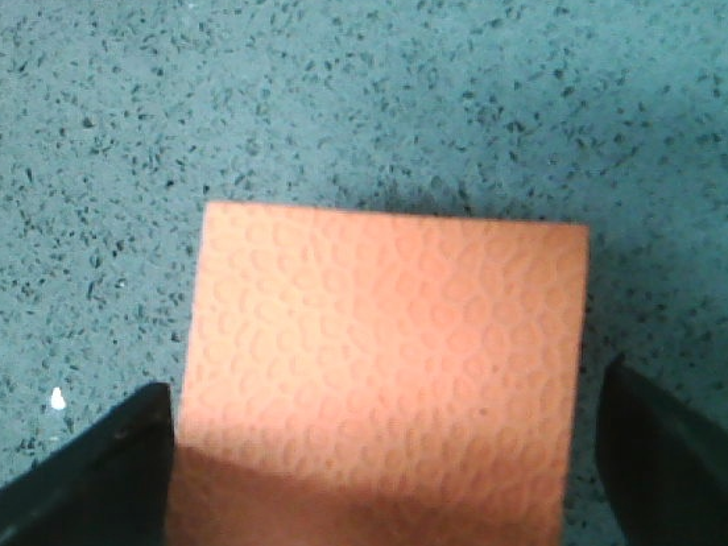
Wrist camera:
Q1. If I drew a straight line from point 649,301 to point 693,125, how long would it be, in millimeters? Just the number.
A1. 43

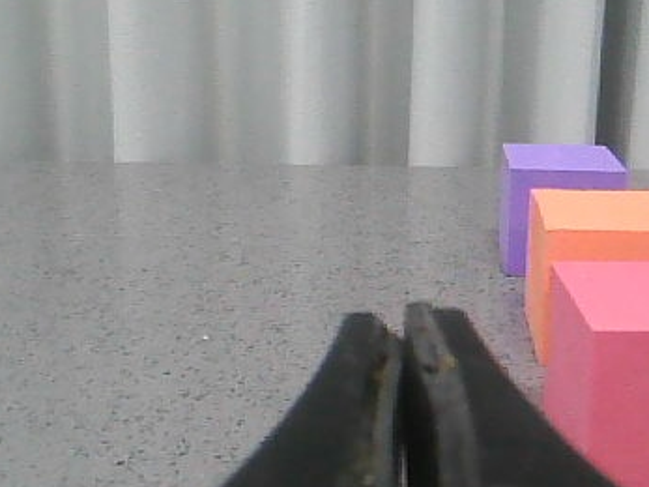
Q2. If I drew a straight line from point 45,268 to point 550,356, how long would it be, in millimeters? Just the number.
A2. 288

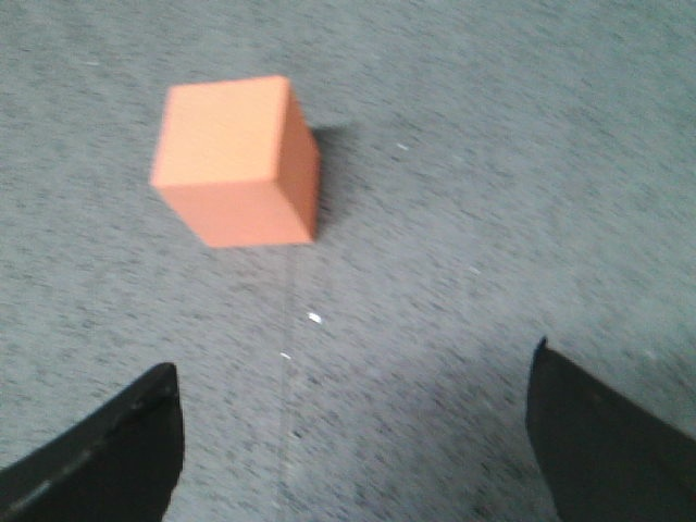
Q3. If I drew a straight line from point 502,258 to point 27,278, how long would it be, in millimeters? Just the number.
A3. 265

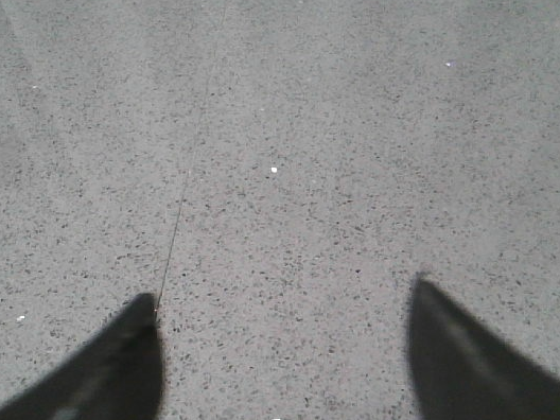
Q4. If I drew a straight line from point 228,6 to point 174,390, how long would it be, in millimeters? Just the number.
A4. 411

